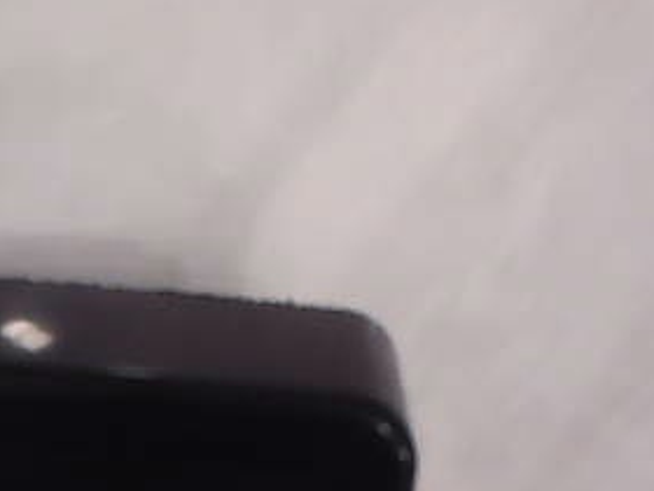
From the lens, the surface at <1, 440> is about 4in away.
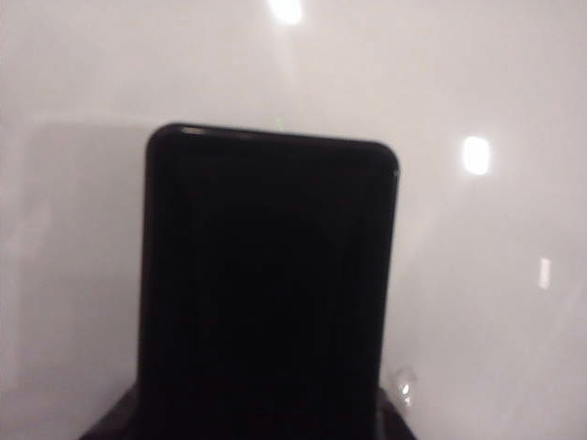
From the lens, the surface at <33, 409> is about 4in away.
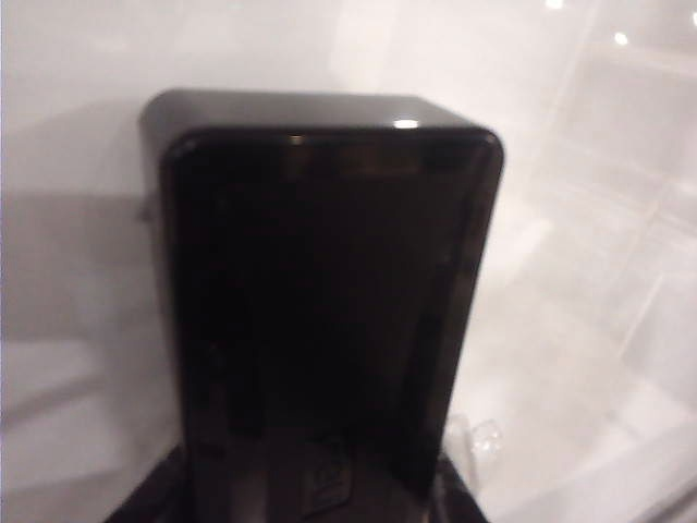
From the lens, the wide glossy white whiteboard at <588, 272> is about 7in away.
